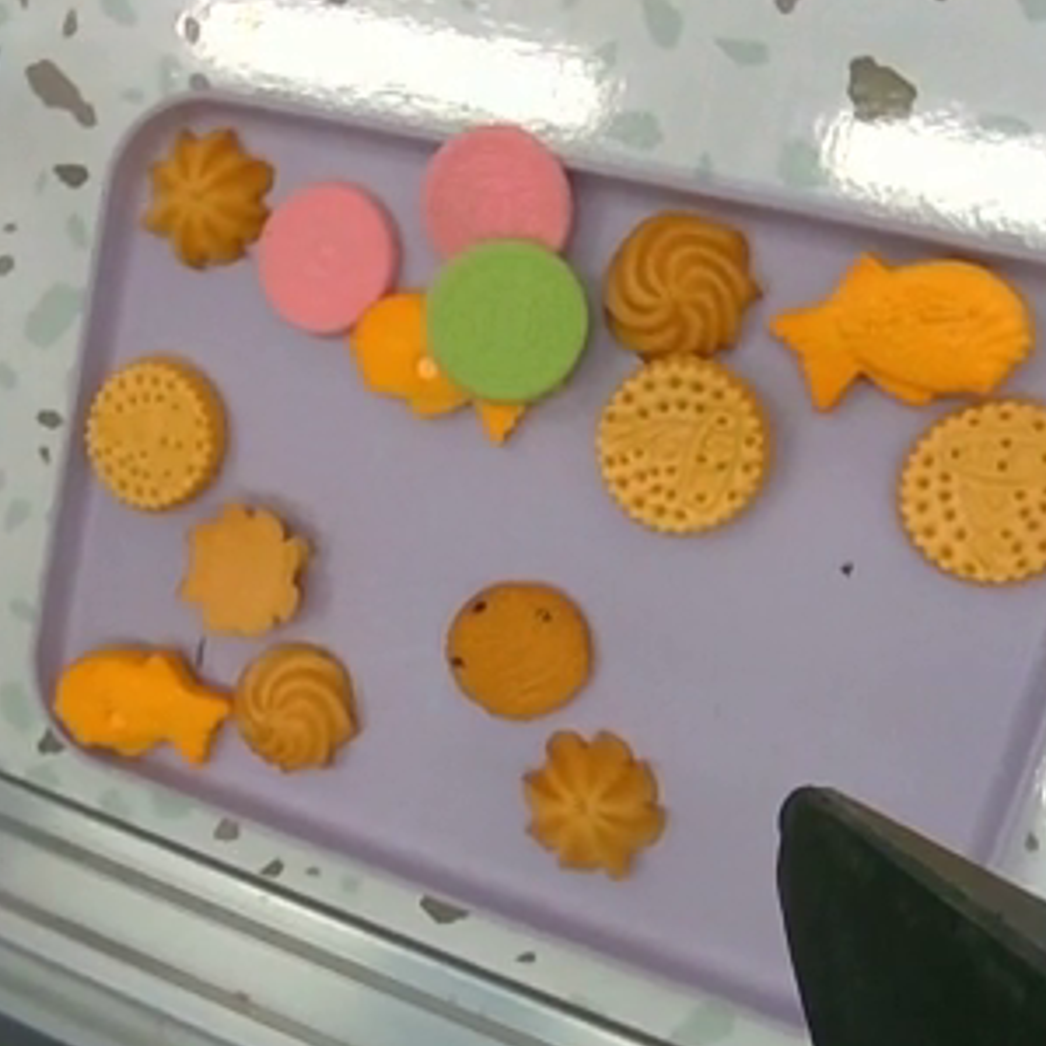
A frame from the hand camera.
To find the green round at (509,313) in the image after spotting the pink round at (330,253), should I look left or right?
right
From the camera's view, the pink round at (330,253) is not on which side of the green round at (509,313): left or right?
right
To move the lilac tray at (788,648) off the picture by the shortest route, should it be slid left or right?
right
